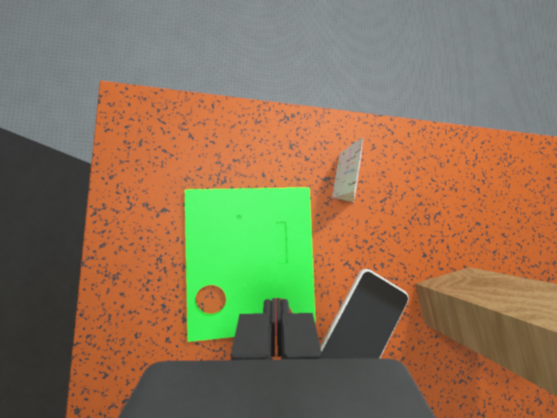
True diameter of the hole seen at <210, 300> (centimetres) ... 4
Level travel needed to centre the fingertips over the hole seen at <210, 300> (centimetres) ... 7
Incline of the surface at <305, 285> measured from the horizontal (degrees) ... 0
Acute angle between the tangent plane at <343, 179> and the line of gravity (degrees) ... 0
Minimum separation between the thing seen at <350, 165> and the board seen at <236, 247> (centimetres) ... 3
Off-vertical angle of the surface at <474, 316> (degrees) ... 0
